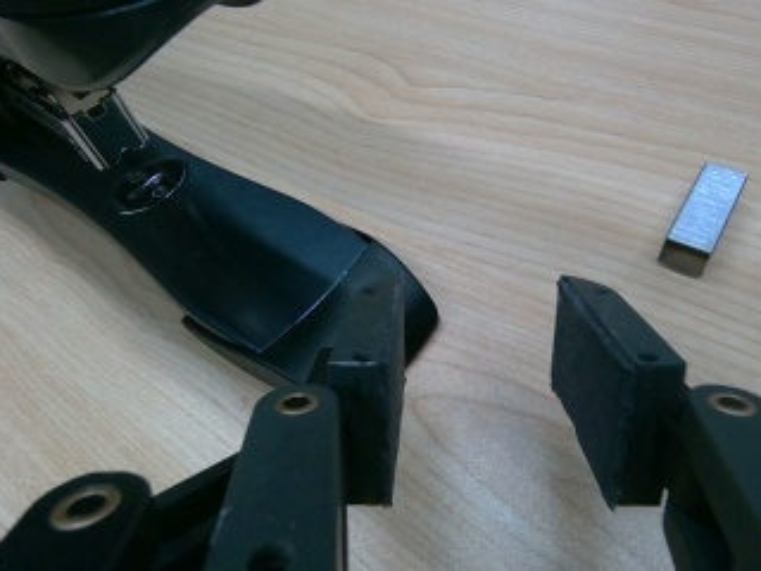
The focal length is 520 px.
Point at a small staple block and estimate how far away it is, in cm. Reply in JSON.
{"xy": [702, 220], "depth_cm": 14.4}
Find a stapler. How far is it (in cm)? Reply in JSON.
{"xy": [265, 267], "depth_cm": 14.5}
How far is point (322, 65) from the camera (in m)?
0.24
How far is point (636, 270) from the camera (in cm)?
14.8
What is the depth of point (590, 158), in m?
0.18
